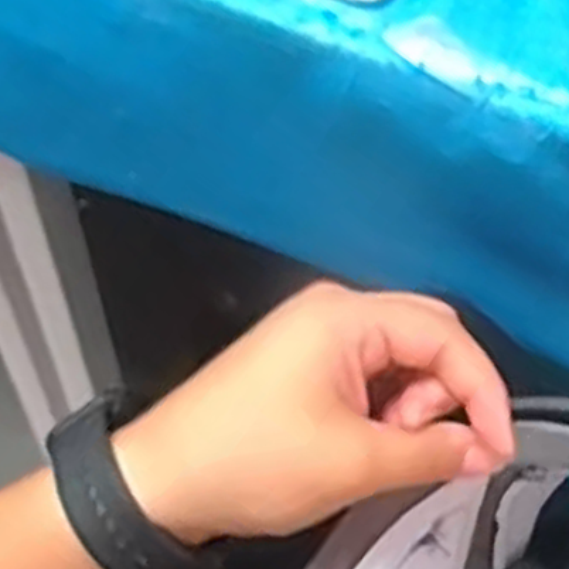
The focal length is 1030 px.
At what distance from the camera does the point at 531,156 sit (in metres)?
0.459

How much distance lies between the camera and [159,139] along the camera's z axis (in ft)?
2.020

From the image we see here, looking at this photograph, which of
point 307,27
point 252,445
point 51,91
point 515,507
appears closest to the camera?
point 252,445

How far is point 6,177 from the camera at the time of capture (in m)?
0.807

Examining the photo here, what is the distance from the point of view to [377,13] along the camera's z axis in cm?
48.8

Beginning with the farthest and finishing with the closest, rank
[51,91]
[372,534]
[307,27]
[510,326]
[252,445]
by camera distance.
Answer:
[51,91], [510,326], [307,27], [372,534], [252,445]

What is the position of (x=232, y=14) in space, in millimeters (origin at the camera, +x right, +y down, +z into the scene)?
(-26, -133, 505)

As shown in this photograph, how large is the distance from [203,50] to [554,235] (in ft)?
0.673

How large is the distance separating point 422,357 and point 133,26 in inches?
11.57

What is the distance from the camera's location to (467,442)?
33.5 cm

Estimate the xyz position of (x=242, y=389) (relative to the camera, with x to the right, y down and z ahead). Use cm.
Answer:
(-1.2, 3.2, 31.9)

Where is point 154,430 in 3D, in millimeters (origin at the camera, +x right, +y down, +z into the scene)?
(-39, 45, 326)

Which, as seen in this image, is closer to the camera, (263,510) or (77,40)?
(263,510)

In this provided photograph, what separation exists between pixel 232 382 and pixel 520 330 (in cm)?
29.1

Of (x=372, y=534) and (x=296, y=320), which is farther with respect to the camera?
(x=372, y=534)

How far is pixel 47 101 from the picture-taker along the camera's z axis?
0.653m

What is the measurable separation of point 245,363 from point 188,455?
0.032 meters

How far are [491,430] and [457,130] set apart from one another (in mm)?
189

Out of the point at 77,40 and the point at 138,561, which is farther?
the point at 77,40

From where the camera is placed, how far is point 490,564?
1.339 ft

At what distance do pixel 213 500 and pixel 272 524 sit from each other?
20mm

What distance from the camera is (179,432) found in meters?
0.322

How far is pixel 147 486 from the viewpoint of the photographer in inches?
12.51
